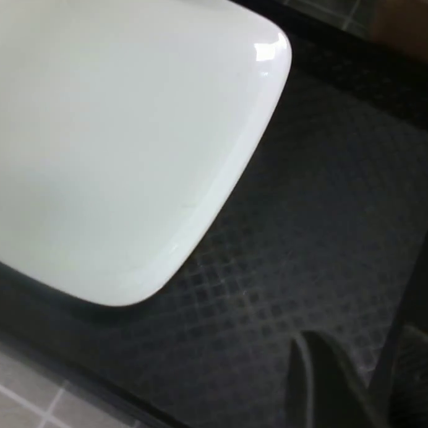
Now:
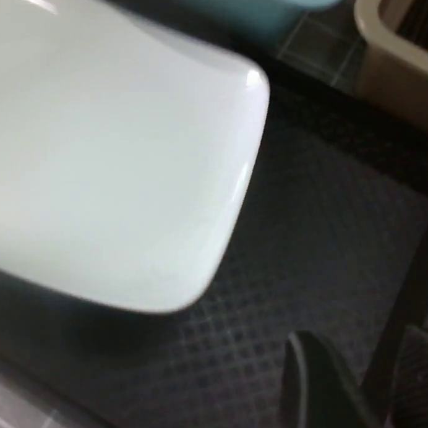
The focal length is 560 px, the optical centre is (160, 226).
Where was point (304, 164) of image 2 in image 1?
[317, 115]
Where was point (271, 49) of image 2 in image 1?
out of view
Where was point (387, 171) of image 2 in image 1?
[406, 117]
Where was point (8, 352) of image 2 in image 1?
[16, 325]
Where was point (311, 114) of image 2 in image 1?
[322, 60]
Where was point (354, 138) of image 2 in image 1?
[369, 84]
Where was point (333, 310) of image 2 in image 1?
[353, 266]
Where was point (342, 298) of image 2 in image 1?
[363, 253]
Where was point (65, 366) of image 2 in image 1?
[75, 336]
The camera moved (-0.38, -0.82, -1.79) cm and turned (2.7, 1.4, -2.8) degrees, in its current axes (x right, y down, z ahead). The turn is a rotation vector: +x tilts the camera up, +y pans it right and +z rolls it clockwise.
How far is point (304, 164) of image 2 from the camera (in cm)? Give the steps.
Same point in image 1: (317, 115)
Lens distortion: small
Corrected for the turn = (317, 115) rotated by (-2.7, -1.4, 2.8) degrees = (306, 150)
Shift in y = 150 − 164 = -14 px
Pixels from centre = 150 − 226 = -76 px
Depth = (focal length × move down − pixels from centre × move ahead) / shift = (560 × (-0.82) − (-76) × (-1.79)) / (-14) = (-459.2 − 136.04) / (-14) = -595.24 / (-14) = 42.5 cm
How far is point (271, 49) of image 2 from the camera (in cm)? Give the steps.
Same point in image 1: out of view, so can't triangulate
Estimated depth ≈ 45.4 cm
